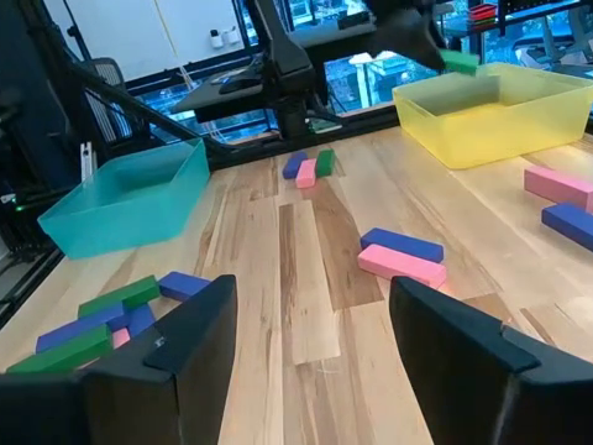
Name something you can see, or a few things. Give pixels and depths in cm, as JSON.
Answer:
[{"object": "tray", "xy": [502, 111], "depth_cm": 47.4}]

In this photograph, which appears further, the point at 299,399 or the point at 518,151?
the point at 518,151

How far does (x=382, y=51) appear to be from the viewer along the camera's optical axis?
18.35 inches

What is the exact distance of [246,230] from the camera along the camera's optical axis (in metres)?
0.500

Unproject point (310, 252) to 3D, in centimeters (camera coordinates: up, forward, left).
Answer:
(-3.2, 42.2, -1.5)

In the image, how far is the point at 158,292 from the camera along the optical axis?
0.382 metres

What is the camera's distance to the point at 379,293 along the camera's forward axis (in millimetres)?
341

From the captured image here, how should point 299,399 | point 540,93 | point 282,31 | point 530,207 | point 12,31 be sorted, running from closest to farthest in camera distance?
point 299,399, point 530,207, point 540,93, point 282,31, point 12,31

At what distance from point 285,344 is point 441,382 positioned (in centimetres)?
24.3

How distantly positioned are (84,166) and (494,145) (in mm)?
655

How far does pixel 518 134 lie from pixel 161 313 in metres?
0.458

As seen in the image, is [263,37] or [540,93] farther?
[263,37]

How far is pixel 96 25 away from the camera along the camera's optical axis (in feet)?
10.765

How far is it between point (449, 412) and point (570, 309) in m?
0.258

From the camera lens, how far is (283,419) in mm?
254

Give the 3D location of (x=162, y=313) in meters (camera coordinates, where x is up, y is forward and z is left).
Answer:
(-0.088, 0.384, 0.130)

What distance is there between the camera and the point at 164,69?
11.287 feet

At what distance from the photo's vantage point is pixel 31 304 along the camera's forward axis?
1.514 ft
